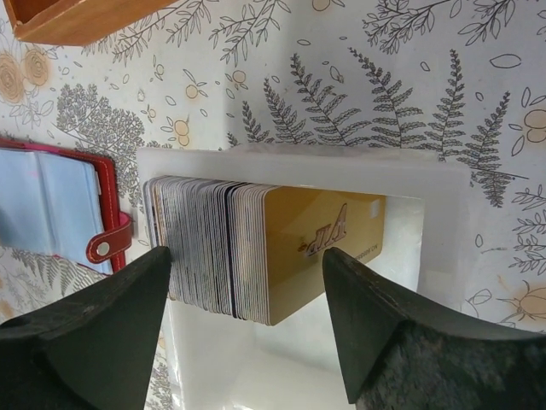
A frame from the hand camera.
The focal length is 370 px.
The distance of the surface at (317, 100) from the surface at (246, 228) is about 9.5 cm.
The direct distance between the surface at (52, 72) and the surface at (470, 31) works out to 27.0 cm.
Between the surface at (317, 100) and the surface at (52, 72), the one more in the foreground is the surface at (317, 100).
